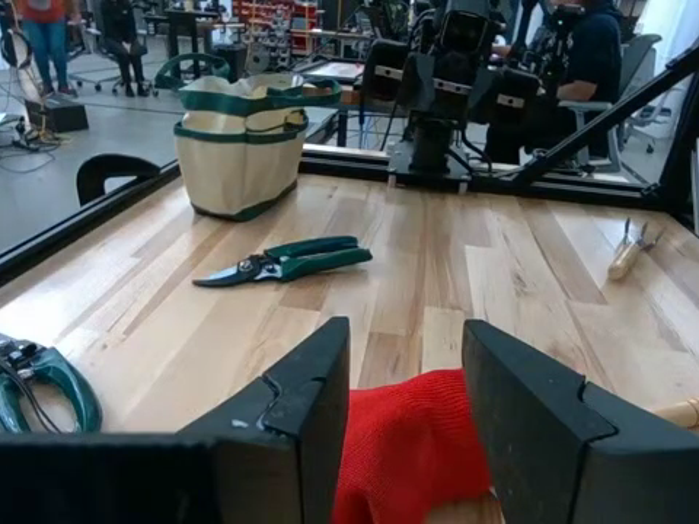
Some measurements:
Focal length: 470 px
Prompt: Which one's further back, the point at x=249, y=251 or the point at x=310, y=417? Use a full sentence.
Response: From the camera's viewpoint, the farther of the point at x=249, y=251 and the point at x=310, y=417 is the point at x=249, y=251.

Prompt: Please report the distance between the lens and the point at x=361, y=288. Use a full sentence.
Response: The camera depth at the point at x=361, y=288 is 45 cm.

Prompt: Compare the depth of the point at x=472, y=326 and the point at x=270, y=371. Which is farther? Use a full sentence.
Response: Between the point at x=270, y=371 and the point at x=472, y=326, the one that lies farther from the camera is the point at x=472, y=326.

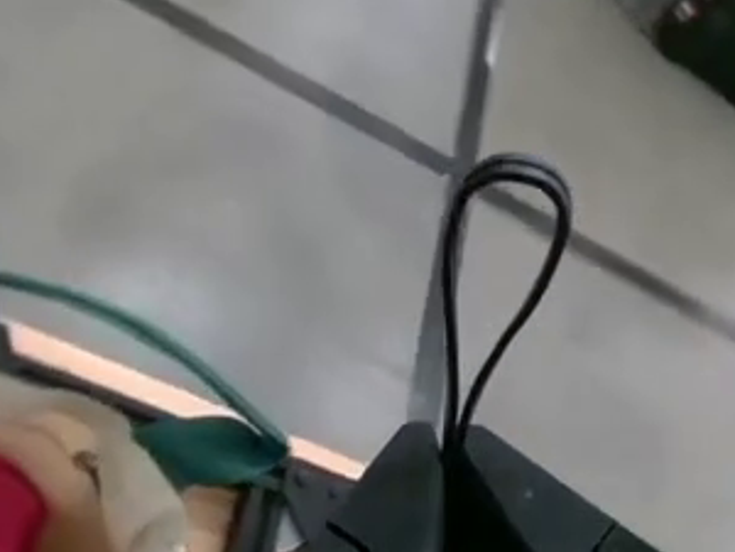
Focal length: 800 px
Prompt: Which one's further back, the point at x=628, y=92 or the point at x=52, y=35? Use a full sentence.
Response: From the camera's viewpoint, the farther of the point at x=628, y=92 and the point at x=52, y=35 is the point at x=628, y=92.

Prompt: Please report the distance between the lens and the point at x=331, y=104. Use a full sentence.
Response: The camera depth at the point at x=331, y=104 is 191 cm.

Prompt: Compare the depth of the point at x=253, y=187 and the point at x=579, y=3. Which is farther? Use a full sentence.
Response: Between the point at x=579, y=3 and the point at x=253, y=187, the one that lies farther from the camera is the point at x=579, y=3.

